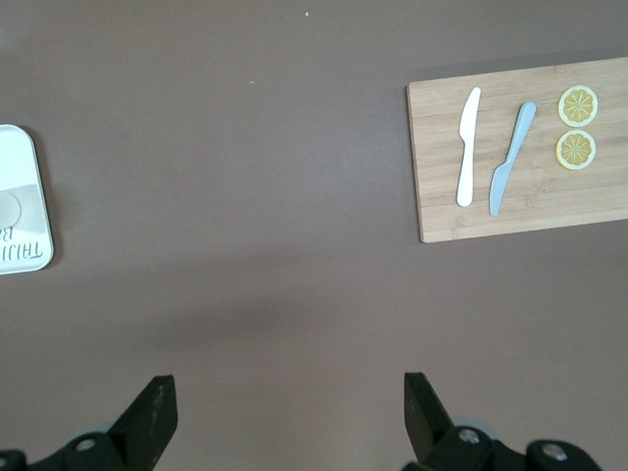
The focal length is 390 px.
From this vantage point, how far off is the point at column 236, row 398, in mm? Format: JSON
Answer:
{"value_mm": 621}
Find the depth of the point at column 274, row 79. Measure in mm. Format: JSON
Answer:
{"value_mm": 578}
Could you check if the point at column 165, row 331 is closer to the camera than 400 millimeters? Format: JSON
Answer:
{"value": false}
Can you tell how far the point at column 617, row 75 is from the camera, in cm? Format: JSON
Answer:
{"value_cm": 57}
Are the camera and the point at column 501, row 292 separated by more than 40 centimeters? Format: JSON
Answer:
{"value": true}
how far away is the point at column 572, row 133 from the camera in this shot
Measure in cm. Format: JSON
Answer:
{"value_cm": 57}
